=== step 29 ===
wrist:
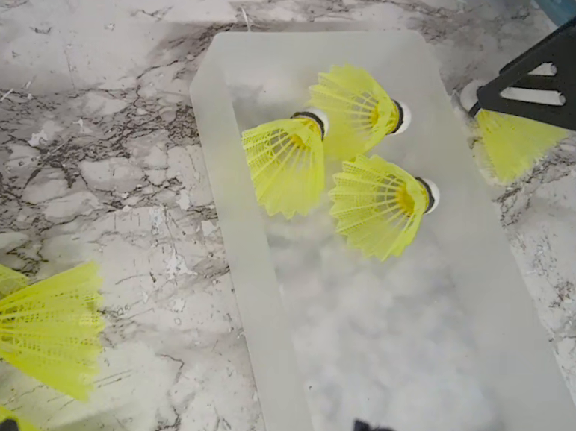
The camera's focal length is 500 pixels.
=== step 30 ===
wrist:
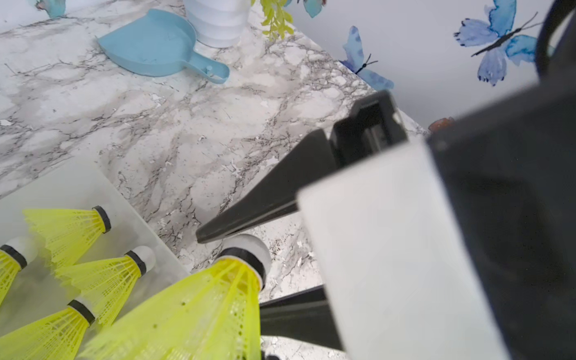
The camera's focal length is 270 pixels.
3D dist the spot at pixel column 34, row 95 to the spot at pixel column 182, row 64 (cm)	19.6
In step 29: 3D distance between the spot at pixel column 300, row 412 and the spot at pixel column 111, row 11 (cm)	27.4
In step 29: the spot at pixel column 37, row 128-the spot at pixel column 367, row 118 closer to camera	spot at pixel column 37, row 128
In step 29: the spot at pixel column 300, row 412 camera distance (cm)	27.3
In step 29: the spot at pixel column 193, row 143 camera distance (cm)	34.0
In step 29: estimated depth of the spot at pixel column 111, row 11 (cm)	33.7
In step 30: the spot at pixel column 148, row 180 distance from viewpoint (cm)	31.8
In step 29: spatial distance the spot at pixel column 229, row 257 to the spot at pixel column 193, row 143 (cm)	7.8
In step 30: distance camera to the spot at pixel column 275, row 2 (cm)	41.4
